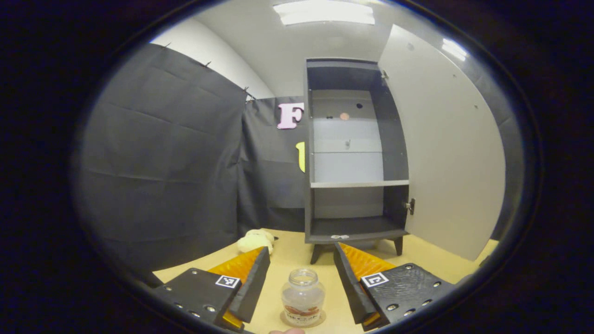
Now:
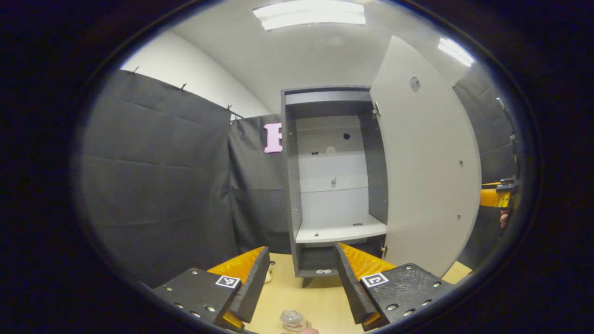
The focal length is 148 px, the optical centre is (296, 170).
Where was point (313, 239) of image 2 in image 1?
[332, 183]
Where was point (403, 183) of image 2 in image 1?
[416, 121]
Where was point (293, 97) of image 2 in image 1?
[314, 63]
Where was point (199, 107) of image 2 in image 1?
[218, 83]
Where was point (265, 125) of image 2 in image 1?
[280, 104]
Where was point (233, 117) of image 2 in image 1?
[248, 98]
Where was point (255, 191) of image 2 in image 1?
[265, 163]
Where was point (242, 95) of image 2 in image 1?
[255, 82]
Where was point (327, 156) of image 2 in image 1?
[341, 120]
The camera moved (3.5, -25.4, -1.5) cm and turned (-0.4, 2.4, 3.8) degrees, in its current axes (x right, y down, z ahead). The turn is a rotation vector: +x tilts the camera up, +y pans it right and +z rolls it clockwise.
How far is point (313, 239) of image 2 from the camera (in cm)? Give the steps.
Same point in image 1: (332, 183)
Lens distortion: too large to triangulate
Depth by eye ~ 49.0 cm
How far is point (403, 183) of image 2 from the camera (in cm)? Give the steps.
Same point in image 1: (416, 121)
Lens distortion: too large to triangulate
Depth by eye ~ 36.8 cm
